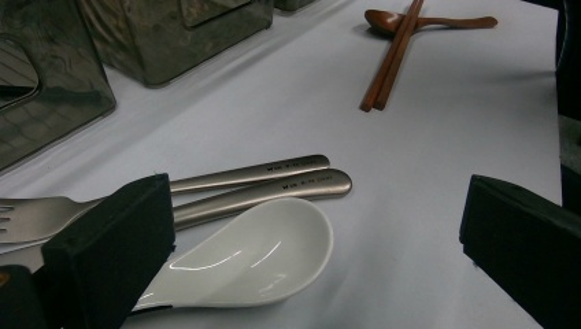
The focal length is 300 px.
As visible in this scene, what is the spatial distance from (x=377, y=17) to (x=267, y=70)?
138 mm

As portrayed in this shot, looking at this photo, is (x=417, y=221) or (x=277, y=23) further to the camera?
(x=277, y=23)

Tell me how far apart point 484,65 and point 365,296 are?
27.2 centimetres

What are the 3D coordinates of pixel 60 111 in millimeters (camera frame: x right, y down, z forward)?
(-126, -29, 162)

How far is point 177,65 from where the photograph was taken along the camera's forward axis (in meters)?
0.215

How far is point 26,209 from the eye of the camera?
5.43 inches

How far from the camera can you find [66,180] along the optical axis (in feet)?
0.505

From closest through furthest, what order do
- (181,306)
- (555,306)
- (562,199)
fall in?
(555,306) < (181,306) < (562,199)

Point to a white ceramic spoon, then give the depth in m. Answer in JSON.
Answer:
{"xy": [254, 252], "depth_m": 0.128}

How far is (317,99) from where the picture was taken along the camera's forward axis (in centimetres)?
22.3

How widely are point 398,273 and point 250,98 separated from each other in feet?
0.486

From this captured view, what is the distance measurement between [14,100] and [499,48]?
0.409 metres

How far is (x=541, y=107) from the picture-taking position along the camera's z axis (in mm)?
249

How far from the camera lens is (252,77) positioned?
233 millimetres

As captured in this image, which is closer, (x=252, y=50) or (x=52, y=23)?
(x=52, y=23)

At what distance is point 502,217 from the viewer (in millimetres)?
71

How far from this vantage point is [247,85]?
0.225 metres

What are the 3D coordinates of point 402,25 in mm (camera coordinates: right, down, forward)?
(112, -140, 297)
